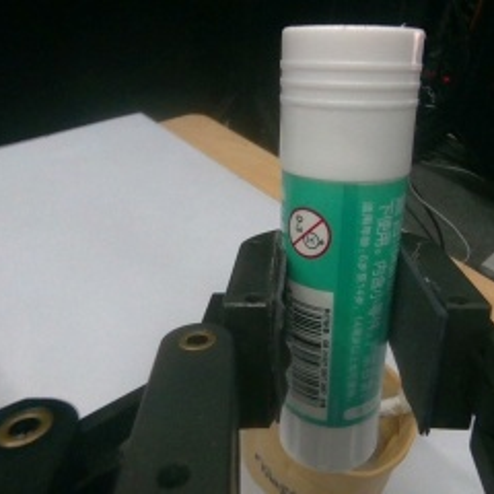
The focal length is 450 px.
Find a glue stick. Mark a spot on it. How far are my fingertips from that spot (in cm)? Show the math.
Where the fingertips would meet: at (326, 272), depth ≈ 11.2 cm
Glue stick: at (350, 66), depth ≈ 7.4 cm
Ahead = object depth − fingertip depth = 7.4 − 11.2 = -3.8 cm
Right of the fingertips ≈ 0.1 cm
Down from the fingertips ≈ -3.6 cm
Distance = √(ahead² + right² + down²) = √((-3.8)² + 0.1² + (-3.6)²) = 5.2 cm
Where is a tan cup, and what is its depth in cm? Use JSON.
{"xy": [272, 472], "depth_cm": 22.2}
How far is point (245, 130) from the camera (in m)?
1.636
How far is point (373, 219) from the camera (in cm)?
8.4
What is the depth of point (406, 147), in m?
0.083
